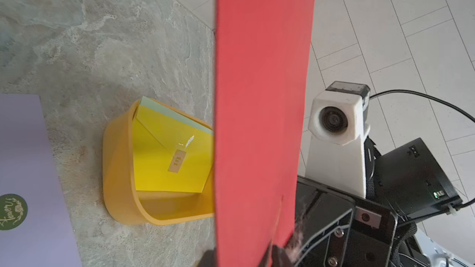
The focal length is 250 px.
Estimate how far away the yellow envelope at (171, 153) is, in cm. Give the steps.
True size: about 13.4 cm
Endpoints: (171, 191), (173, 110)
Size in pixels = sqrt((173 - 171)^2 + (191 - 110)^2) = 81 px
Depth = focal length * true size / size in pixels = 250 * 13.4 / 81 = 41.4 cm
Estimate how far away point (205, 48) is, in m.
0.727
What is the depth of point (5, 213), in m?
0.226
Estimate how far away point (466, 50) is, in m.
0.692
